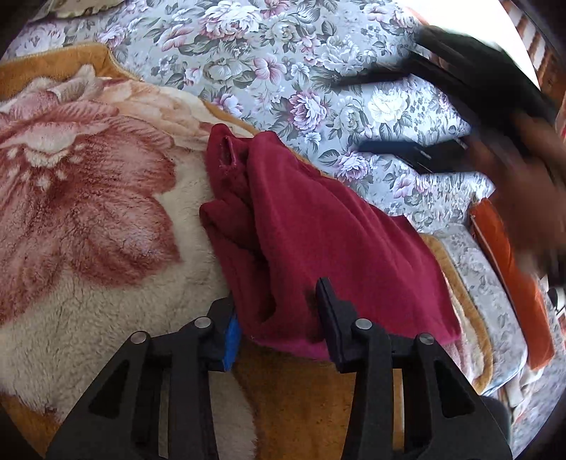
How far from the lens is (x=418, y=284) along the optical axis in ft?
0.74

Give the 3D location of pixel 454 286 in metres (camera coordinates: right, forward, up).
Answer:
(0.428, 0.399, -0.135)

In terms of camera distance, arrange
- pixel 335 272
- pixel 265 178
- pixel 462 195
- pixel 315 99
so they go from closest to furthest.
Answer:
pixel 265 178
pixel 335 272
pixel 315 99
pixel 462 195

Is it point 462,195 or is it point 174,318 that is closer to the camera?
point 174,318

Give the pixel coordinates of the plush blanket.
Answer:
[88, 198]

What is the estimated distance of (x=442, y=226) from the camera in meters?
0.55

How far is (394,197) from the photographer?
477 millimetres

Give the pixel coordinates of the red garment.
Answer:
[318,226]

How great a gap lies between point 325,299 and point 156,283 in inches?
3.05

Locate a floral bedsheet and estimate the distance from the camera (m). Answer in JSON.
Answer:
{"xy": [283, 64], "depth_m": 0.316}

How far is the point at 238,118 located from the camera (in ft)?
1.14

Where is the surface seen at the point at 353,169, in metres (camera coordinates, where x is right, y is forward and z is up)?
(0.152, 0.427, 0.131)

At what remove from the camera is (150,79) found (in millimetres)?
272

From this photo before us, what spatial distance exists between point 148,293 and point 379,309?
0.533 ft

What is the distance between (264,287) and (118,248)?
7.6 centimetres

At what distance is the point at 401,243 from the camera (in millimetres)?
273

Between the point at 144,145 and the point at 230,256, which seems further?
the point at 144,145

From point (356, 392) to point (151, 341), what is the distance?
0.07m

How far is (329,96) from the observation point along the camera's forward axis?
355mm

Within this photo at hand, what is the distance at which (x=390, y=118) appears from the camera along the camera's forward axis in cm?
40.9
